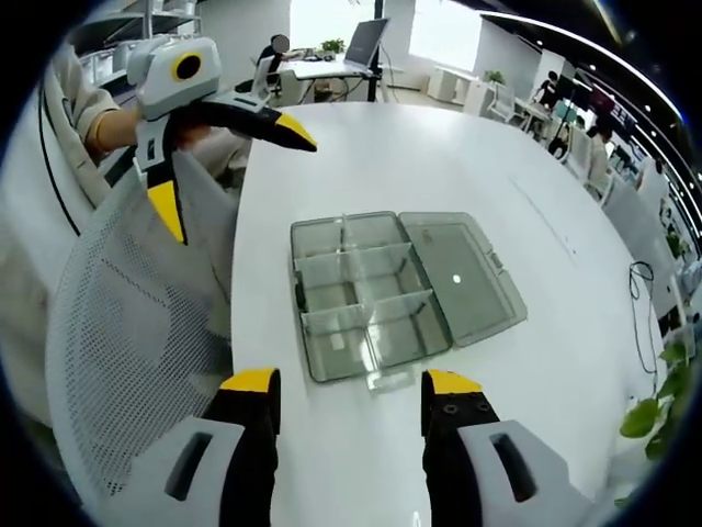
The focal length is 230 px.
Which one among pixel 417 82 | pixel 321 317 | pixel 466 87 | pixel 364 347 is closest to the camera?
pixel 321 317

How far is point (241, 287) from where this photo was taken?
242 mm

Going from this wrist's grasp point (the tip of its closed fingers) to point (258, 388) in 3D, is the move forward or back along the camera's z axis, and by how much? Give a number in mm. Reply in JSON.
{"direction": "back", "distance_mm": 45}

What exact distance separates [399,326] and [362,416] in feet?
0.315

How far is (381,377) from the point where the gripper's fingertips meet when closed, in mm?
41

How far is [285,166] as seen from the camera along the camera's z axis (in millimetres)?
383

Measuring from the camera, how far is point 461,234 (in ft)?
0.874

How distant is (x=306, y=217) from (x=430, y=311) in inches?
7.94

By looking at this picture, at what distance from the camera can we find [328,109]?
58.8 cm

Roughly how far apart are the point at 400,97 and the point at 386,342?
4.458m

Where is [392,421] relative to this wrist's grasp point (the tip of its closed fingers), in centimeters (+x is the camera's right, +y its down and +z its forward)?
(3.2, 7.5, 4.8)

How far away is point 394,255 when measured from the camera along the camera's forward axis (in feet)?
0.752

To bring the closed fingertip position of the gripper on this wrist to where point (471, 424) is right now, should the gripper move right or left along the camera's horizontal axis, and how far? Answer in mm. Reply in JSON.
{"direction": "right", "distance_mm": 36}

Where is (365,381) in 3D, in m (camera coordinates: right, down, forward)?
(0.013, 0.103, 0.194)

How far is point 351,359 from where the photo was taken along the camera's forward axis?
8.06 inches

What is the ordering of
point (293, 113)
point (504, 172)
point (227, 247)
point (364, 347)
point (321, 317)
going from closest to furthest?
1. point (321, 317)
2. point (364, 347)
3. point (227, 247)
4. point (504, 172)
5. point (293, 113)

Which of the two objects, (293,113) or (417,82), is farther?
(417,82)

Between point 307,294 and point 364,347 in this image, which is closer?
point 364,347

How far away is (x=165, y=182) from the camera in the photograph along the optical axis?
116mm

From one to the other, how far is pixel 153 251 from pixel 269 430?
0.223 m

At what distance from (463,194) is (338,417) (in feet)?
1.267

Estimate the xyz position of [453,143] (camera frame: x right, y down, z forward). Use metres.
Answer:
(0.265, -0.326, 0.500)

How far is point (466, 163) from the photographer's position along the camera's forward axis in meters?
0.441

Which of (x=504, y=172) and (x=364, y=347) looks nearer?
(x=364, y=347)

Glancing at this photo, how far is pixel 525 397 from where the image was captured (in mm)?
176

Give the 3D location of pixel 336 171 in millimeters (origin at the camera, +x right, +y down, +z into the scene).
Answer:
(-27, -166, 375)

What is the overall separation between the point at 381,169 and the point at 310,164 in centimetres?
12.7
